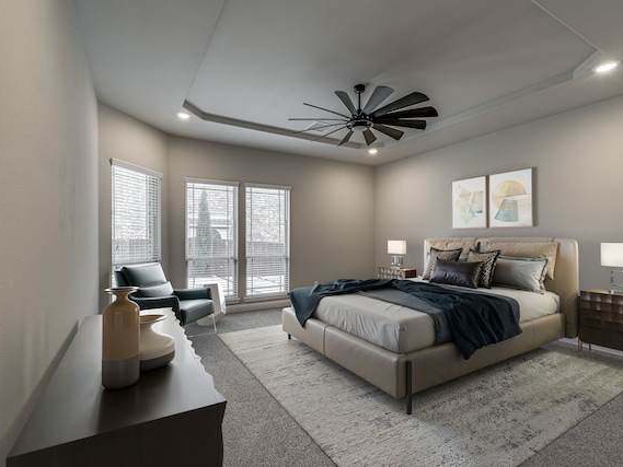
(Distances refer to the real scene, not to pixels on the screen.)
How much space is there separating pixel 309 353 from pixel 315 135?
3329mm

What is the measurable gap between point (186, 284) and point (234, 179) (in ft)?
6.33

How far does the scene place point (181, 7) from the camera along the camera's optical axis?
7.05 ft

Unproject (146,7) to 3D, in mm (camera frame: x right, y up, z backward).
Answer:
(-1152, 1576, -2148)

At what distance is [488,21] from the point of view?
8.29ft

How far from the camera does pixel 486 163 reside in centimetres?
489

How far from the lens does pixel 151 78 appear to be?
10.2 ft

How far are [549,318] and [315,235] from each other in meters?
3.81

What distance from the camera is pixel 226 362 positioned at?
3.31 meters

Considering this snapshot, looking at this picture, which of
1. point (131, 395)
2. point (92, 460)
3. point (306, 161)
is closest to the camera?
point (92, 460)

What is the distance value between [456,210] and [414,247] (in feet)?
3.56

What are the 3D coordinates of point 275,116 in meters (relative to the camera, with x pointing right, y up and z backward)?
(-0.52, 1.65, -4.41)

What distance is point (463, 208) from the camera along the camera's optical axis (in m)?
5.15

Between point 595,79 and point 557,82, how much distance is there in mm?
307

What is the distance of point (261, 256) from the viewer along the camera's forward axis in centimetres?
571

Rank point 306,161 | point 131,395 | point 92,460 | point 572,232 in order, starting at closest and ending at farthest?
point 92,460 → point 131,395 → point 572,232 → point 306,161

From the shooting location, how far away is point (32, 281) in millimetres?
1169

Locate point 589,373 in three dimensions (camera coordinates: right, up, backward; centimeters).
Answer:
(269, -136, -312)

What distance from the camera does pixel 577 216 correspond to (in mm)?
3977

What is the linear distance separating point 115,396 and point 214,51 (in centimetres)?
293

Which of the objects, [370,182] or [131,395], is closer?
[131,395]

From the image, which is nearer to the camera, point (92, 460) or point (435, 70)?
point (92, 460)

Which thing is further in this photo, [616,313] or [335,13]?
[616,313]
